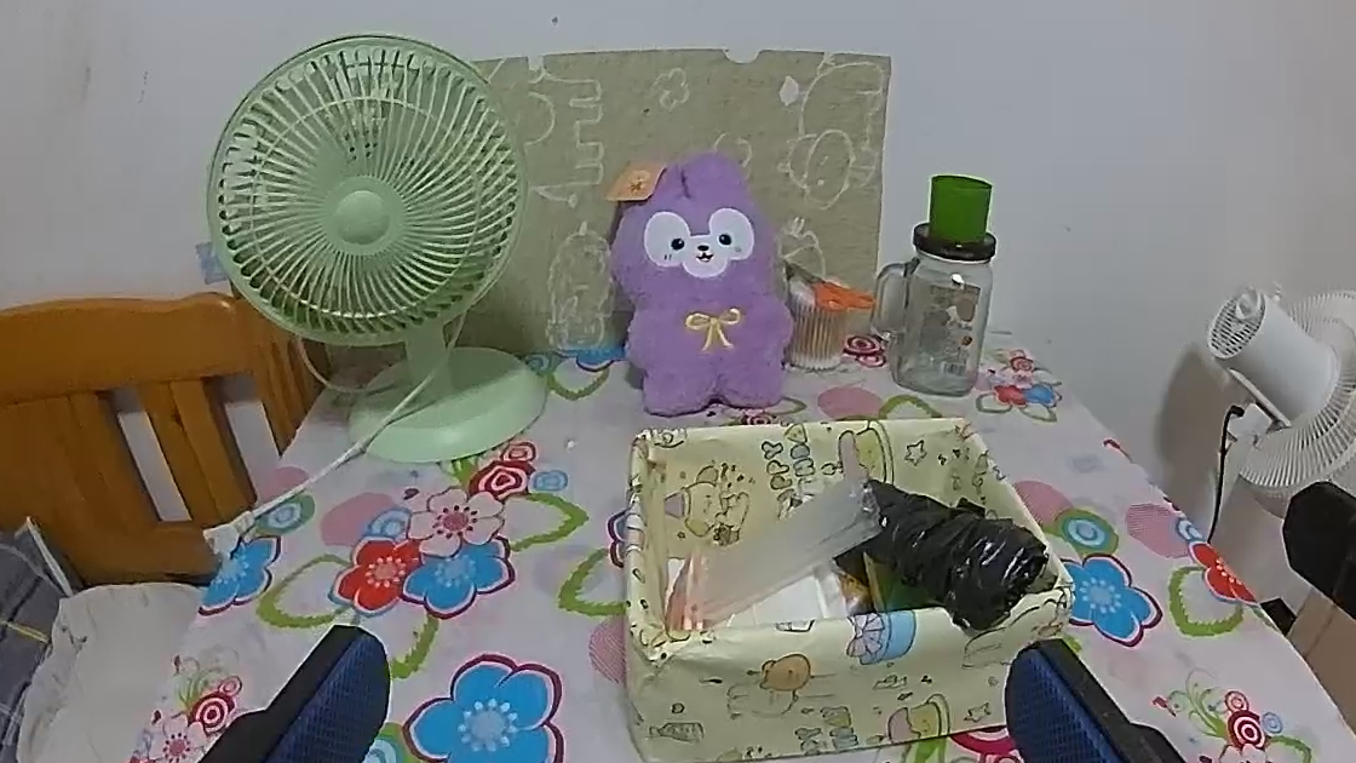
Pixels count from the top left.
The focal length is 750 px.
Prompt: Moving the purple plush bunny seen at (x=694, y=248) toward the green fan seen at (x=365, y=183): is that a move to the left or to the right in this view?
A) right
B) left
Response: B)

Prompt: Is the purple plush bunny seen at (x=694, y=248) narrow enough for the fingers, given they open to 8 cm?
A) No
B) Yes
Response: A)

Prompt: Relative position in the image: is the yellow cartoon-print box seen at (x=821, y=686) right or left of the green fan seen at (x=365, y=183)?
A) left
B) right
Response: B)

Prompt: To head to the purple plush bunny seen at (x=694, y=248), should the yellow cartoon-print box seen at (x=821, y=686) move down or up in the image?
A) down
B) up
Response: B)

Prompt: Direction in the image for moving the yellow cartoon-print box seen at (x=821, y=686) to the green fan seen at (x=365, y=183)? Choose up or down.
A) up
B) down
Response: A)

